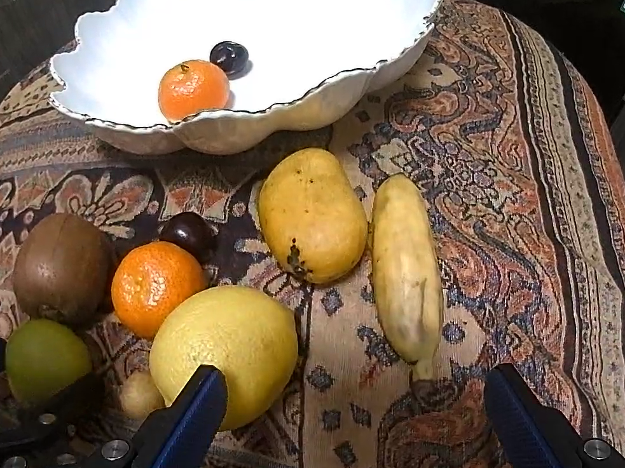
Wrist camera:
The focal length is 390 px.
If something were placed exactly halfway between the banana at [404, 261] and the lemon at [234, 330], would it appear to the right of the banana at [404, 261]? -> no
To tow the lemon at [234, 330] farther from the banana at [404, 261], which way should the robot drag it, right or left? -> left
